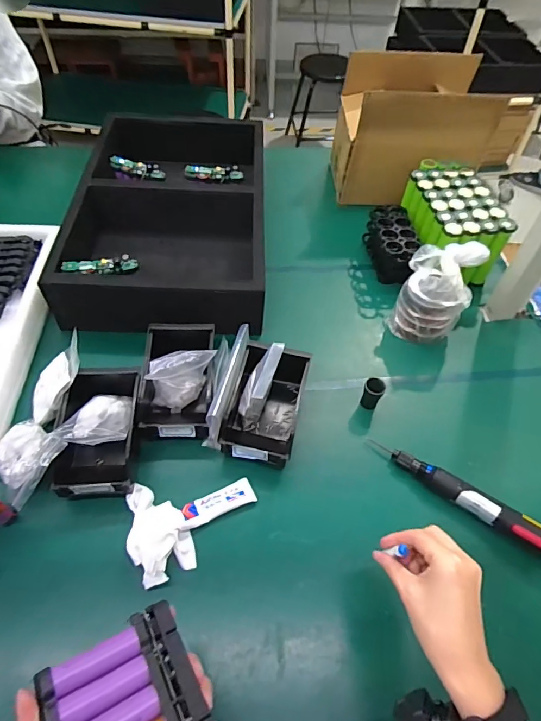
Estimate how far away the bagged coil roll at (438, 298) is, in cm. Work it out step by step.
Endpoints: (455, 243), (416, 342)
Actual span ~ 18.8 cm
Span in the image = sqrt((455 - 416)**2 + (342 - 243)**2) = 106 px
Focal length ~ 430 px
Distance from the camera = focal length * actual span / span in the image = 430 * 18.8 / 106 = 76.3 cm
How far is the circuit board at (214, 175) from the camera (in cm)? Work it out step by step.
Endpoints: (183, 174), (244, 175)
Actual span ~ 12.6 cm
Span in the image = sqrt((244 - 183)**2 + (175 - 174)**2) = 61 px
Distance from the camera = focal length * actual span / span in the image = 430 * 12.6 / 61 = 88.8 cm
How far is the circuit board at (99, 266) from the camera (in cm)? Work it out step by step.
Endpoints: (60, 266), (139, 264)
Actual span ~ 13.3 cm
Span in the image = sqrt((139 - 60)**2 + (266 - 264)**2) = 79 px
Distance from the camera = focal length * actual span / span in the image = 430 * 13.3 / 79 = 72.4 cm
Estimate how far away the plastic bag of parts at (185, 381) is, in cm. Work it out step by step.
Endpoints: (144, 378), (206, 378)
Actual span ~ 9.3 cm
Span in the image = 206 - 144 = 62 px
Distance from the camera = focal length * actual span / span in the image = 430 * 9.3 / 62 = 64.5 cm
